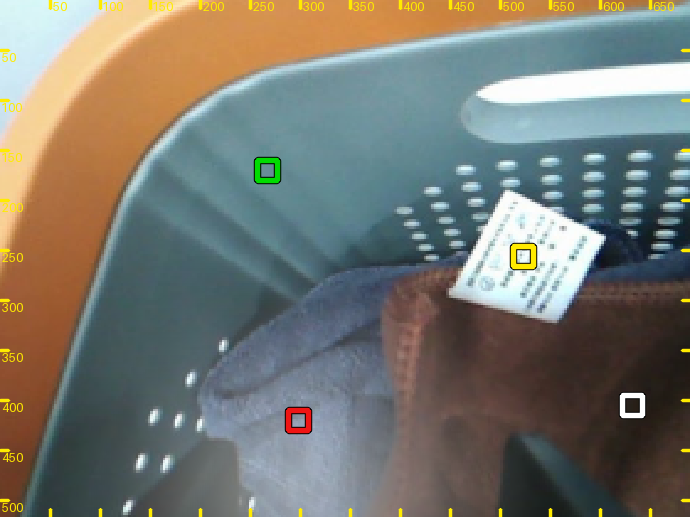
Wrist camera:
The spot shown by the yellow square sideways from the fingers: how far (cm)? right by 4.0 cm
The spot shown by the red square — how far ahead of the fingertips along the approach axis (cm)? 6.4 cm
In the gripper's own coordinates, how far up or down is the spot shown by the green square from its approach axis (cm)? up by 4.1 cm
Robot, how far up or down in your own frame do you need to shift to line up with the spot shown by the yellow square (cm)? up by 1.9 cm
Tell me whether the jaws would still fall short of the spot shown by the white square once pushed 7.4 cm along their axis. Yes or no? no
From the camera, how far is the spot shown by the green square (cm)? 16.7 cm
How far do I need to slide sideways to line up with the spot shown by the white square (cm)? right by 6.6 cm
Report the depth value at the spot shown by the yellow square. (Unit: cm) 17.9 cm
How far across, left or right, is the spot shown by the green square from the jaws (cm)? left by 2.2 cm
